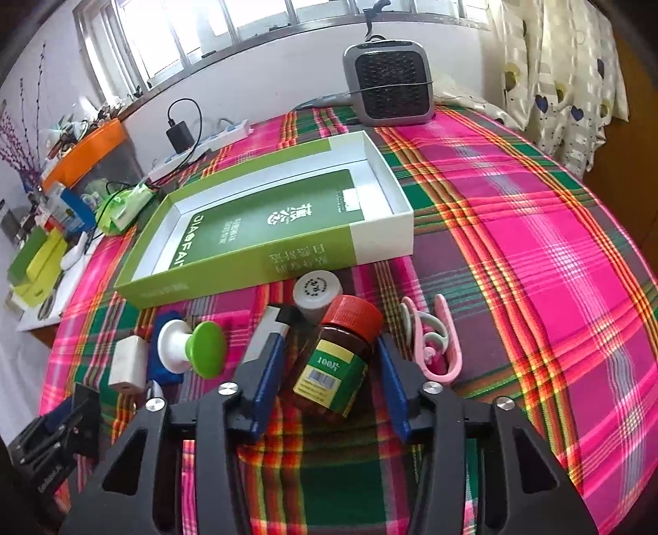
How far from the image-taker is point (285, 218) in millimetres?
207

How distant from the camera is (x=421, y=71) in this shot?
0.23 metres

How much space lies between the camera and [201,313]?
0.543 feet

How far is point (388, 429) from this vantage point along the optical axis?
9.7cm

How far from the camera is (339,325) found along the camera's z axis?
0.11 metres

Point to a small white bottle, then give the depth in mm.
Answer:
(316, 292), 134 mm

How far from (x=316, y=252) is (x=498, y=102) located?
667 mm

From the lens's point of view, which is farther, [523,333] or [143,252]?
[143,252]

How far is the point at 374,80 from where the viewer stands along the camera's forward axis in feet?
0.82

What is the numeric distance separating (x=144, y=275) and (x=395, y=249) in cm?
22.4

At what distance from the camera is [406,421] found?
67mm

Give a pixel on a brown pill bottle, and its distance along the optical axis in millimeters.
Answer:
[330,366], 99 millimeters

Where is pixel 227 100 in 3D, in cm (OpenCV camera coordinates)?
(-23.6, -41.4, 45.7)

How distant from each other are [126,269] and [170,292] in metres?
0.06

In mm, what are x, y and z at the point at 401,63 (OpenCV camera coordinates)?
(95, -269, 227)

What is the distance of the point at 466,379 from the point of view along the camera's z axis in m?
0.10

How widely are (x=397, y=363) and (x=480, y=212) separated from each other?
0.473 ft

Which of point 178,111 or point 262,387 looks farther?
point 178,111

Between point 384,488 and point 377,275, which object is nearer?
point 384,488
